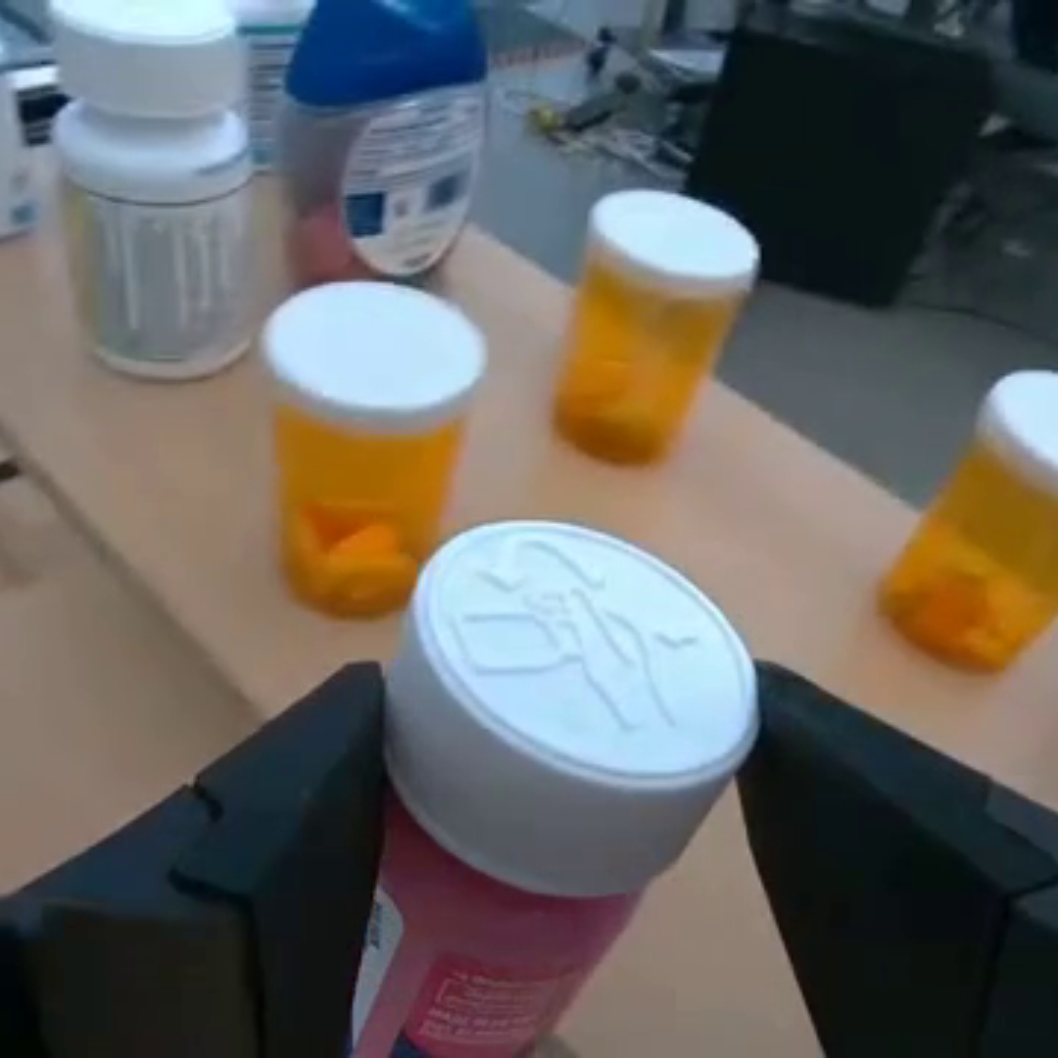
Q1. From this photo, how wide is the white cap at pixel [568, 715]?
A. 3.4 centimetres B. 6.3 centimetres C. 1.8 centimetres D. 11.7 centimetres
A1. A. 3.4 centimetres

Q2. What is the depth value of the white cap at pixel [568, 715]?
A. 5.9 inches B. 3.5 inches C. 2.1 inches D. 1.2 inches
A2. B. 3.5 inches

